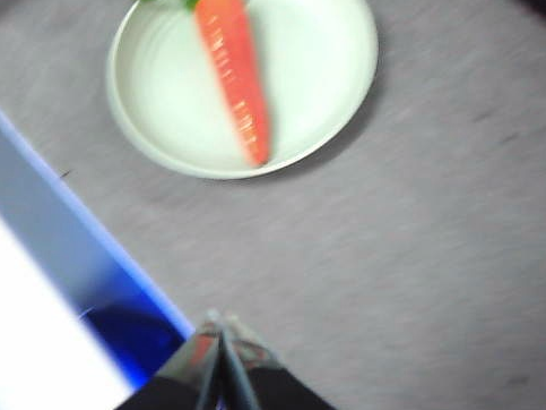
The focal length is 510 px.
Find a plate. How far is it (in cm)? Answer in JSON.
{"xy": [312, 23], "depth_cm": 40.7}
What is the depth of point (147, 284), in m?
0.365
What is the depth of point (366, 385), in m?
0.323
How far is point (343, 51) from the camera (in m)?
0.388
